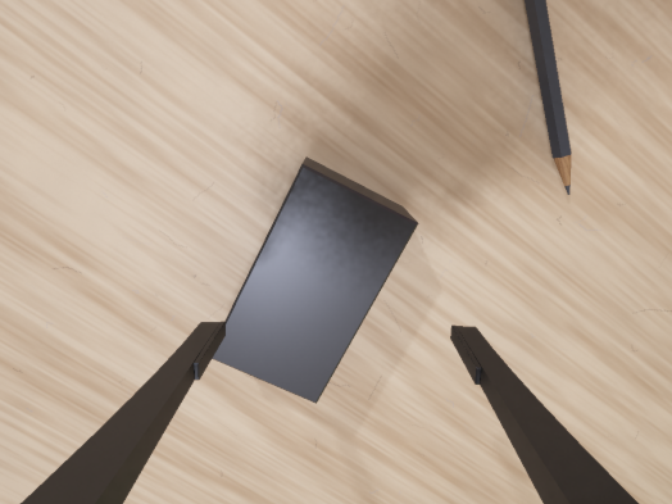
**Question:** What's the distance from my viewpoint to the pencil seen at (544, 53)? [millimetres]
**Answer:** 215

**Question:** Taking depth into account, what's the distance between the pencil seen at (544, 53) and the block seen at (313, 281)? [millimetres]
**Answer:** 156

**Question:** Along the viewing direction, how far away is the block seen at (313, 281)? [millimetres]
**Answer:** 207

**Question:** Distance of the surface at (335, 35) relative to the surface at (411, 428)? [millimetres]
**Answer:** 230

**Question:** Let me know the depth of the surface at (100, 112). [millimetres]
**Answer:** 227

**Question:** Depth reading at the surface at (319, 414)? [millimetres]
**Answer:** 279

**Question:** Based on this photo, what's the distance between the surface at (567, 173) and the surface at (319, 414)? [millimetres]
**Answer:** 197

